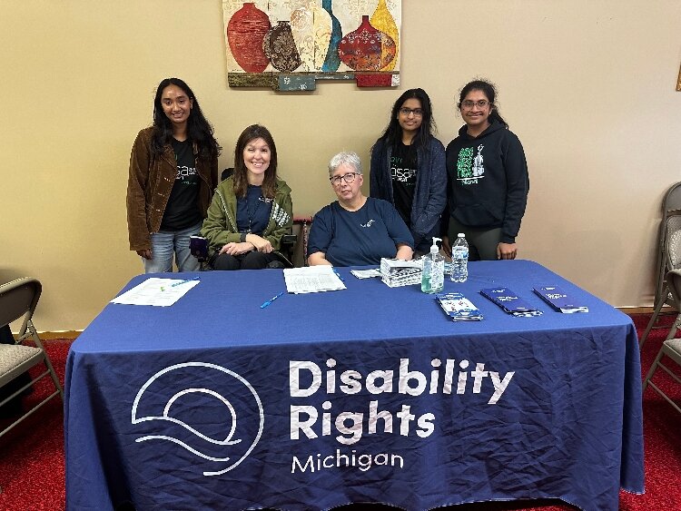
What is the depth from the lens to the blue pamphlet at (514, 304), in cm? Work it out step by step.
Opposite edges: (480, 291), (541, 314)
Real size parallel to the image plane ≈ 23.5 cm
Apparent size = sqrt((541 - 480)^2 + (314 - 291)^2) = 65 px
Focal length ≈ 440 px
Depth = focal length * real size / apparent size = 440 * 23.5 / 65 = 159.1 cm
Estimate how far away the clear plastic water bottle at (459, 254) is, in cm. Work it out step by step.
Opposite edges: (461, 232), (459, 282)
Real size parallel to the image plane ≈ 20.9 cm
Apparent size = sqrt((461 - 459)^2 + (282 - 232)^2) = 50 px
Depth = focal length * real size / apparent size = 440 * 20.9 / 50 = 183.9 cm
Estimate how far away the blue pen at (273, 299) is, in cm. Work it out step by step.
Opposite edges: (260, 308), (283, 291)
Real size parallel to the image plane ≈ 10.7 cm
Apparent size = sqrt((283 - 260)^2 + (308 - 291)^2) = 29 px
Depth = focal length * real size / apparent size = 440 * 10.7 / 29 = 162.3 cm
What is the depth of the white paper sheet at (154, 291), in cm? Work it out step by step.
Opposite edges: (110, 302), (199, 280)
Real size parallel to the image plane ≈ 36.3 cm
Apparent size = sqrt((199 - 110)^2 + (302 - 280)^2) = 92 px
Depth = focal length * real size / apparent size = 440 * 36.3 / 92 = 173.6 cm
